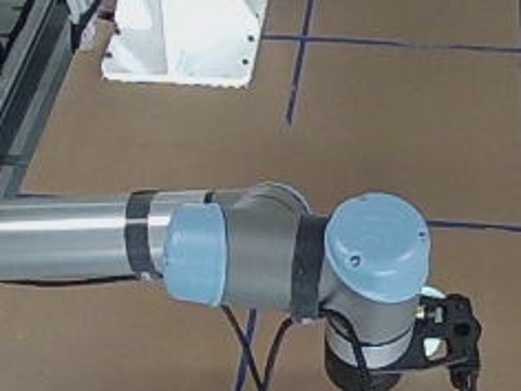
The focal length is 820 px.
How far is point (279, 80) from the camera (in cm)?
142.2
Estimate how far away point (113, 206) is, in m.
0.724
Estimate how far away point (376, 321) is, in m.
0.612
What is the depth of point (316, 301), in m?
0.595
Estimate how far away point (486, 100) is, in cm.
139.9
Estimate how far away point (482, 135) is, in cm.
134.9
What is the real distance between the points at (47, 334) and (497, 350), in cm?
62.5
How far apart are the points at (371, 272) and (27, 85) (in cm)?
233.6
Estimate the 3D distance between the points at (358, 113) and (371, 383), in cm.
76.0
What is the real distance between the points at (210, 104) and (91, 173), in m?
0.231
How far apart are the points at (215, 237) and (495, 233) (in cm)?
71.0
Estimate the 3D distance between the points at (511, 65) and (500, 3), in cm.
17.3
